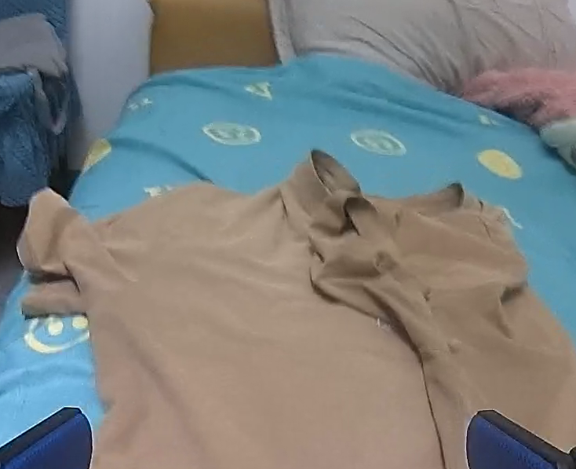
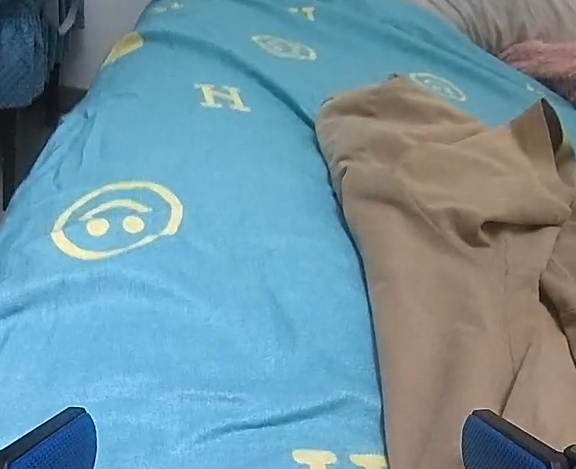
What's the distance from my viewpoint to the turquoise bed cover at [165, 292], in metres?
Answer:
0.264 meters
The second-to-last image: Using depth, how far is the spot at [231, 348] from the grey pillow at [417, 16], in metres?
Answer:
0.853 meters
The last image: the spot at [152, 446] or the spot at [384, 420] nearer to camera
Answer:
the spot at [152, 446]
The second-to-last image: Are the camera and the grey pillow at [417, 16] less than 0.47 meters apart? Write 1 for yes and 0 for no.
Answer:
0
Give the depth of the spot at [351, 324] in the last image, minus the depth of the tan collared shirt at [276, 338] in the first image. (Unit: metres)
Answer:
-0.116 meters
